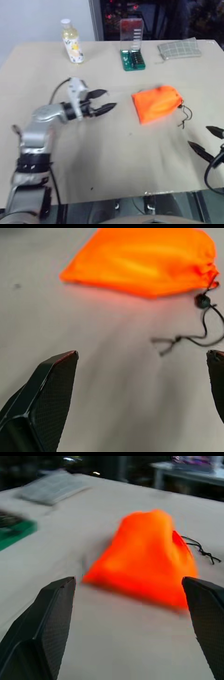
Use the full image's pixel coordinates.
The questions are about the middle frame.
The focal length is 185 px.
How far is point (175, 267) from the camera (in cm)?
21.3
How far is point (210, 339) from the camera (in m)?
0.203
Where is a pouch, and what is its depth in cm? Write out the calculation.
Location: (141, 259)
Edges: (69, 263), (214, 263)
Apparent size = 214 - 69 = 145 px
Actual size ≈ 17.8 cm
Depth = focal length · actual size / apparent size = 185 · 17.8 / 145 = 22.7 cm
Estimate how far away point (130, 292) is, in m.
0.238
